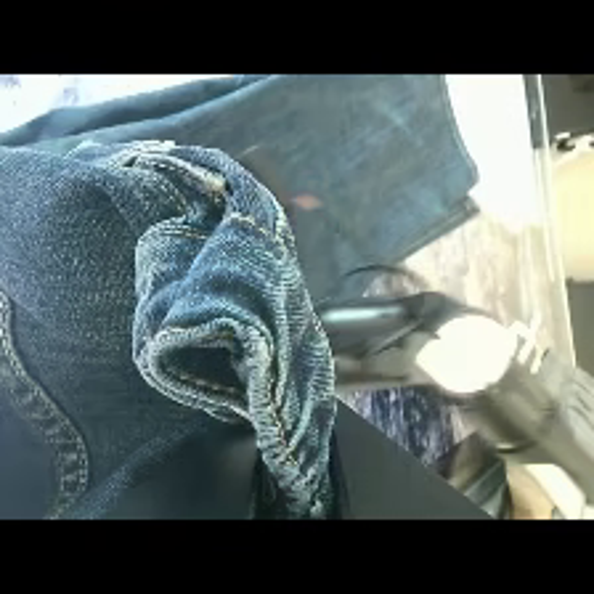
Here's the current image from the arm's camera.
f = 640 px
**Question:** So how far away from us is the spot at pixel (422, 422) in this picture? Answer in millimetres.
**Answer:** 825mm

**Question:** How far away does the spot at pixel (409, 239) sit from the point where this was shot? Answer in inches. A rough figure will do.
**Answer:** 31in

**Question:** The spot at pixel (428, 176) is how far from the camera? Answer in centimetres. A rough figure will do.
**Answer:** 82cm

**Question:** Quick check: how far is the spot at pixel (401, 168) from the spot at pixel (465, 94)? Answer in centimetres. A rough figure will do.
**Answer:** 29cm

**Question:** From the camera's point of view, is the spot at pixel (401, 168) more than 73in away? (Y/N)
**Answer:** N

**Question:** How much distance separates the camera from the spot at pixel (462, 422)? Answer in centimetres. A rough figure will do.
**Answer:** 89cm

